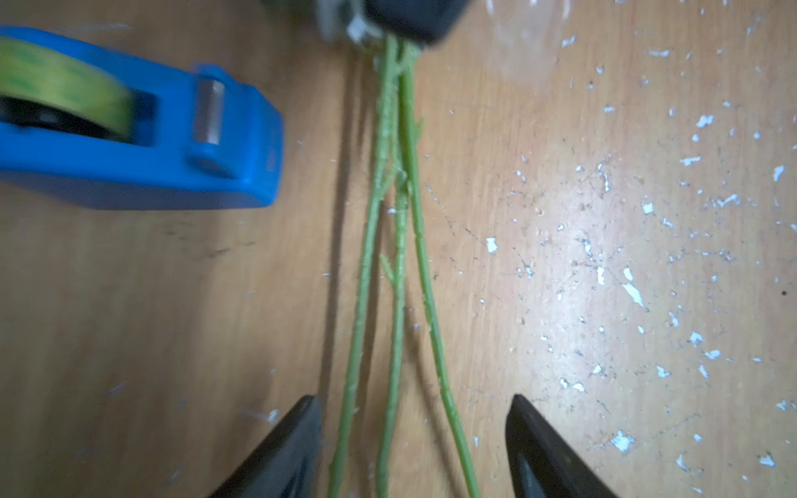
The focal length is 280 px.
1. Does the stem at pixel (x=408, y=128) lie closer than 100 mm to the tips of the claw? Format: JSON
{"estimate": false}
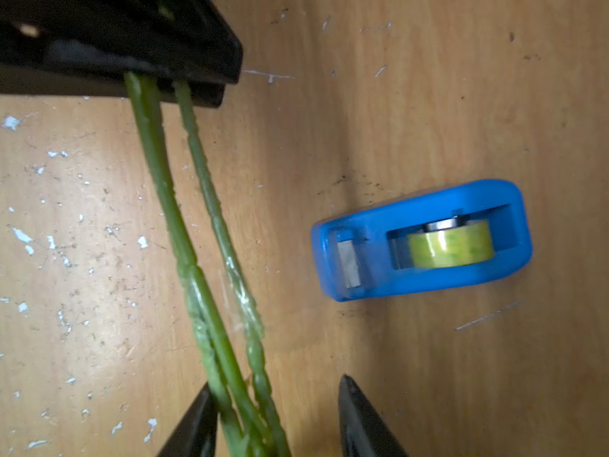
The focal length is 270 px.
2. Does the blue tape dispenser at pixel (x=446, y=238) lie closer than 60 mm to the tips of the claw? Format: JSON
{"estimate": false}
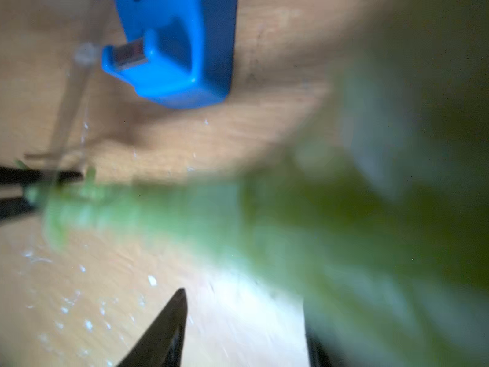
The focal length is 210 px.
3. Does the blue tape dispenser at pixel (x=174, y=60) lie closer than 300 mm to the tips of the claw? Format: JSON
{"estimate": true}
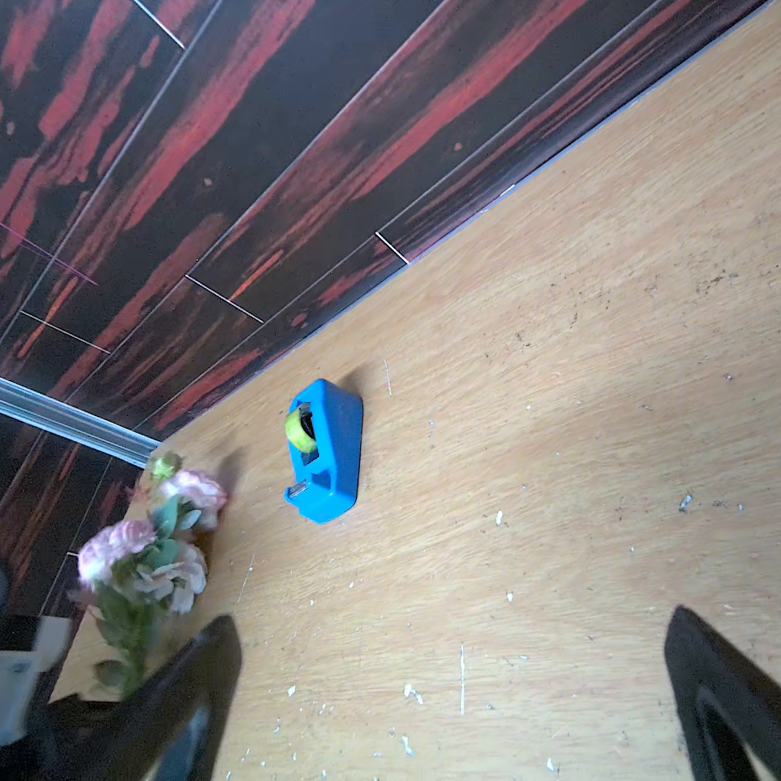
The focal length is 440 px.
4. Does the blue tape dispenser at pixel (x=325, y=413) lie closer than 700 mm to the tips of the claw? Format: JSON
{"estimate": true}
